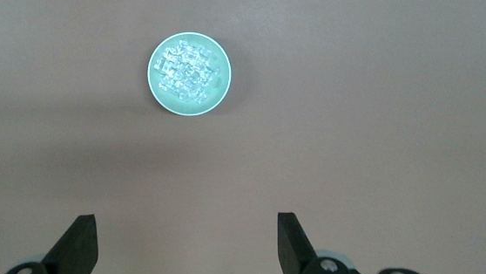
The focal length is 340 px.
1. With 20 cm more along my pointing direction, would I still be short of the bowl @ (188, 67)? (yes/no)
Yes.
